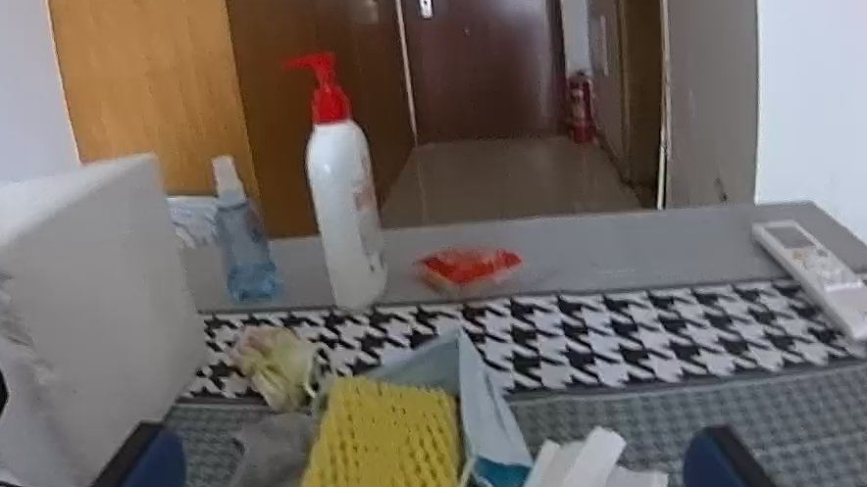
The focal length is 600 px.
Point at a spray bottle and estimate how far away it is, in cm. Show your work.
Location: (335, 150)
Opposite edges: (309, 187), (372, 174)
Size in the image = √((372 − 309)² + (187 − 174)²) = 64 px
Real size ≈ 4.9 cm
Distance = focal length × real size / size in the image = 600 × 4.9 / 64 = 45.9 cm
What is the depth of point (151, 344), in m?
0.358
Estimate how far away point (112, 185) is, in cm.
32.4
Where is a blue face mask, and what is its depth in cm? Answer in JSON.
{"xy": [499, 459], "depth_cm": 27.5}
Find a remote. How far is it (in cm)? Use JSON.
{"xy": [848, 300], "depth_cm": 35.5}
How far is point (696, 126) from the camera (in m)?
1.706
